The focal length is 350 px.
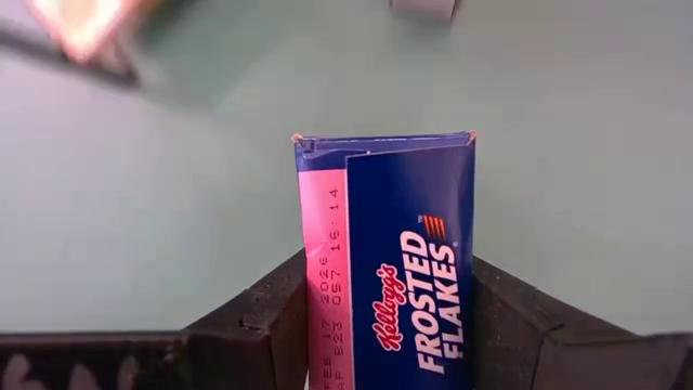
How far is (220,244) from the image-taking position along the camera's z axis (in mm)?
238

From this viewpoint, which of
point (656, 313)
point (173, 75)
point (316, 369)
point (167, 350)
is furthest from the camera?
point (173, 75)

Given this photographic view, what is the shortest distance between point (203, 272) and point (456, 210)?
0.692 feet

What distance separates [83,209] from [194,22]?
0.158 metres

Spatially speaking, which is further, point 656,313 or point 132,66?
point 132,66

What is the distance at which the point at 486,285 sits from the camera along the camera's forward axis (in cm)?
7.6

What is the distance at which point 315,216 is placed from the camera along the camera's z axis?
0.263 feet

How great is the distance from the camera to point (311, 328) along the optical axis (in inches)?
3.17

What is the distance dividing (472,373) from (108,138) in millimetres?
278

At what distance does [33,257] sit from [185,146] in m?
0.151

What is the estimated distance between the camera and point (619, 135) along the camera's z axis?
0.659 feet

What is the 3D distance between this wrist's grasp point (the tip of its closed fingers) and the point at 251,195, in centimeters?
14.7

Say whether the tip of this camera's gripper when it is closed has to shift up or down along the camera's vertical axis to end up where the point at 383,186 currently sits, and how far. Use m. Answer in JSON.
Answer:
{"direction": "up", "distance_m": 0.022}

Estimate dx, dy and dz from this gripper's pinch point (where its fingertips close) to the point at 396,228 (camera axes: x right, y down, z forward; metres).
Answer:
(0.000, -0.013, -0.033)

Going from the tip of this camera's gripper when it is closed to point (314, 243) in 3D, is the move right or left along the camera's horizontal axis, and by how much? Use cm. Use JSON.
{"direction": "left", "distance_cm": 1.8}

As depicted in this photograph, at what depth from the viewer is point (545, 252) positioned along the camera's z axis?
20.9cm

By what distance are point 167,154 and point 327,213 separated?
0.686ft

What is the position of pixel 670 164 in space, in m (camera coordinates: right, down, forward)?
(0.183, -0.020, 0.197)

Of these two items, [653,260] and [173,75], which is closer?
[653,260]

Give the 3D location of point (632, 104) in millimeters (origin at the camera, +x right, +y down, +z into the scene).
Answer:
(163, -54, 199)

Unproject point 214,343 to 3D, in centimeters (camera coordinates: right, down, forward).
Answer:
(-1.6, 1.7, 4.1)

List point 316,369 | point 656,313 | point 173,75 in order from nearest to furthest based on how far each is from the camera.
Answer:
point 316,369 < point 656,313 < point 173,75

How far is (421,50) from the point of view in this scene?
21.7 cm

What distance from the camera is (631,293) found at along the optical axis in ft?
0.661

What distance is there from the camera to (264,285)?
0.251 feet

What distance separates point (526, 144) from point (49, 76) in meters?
0.339
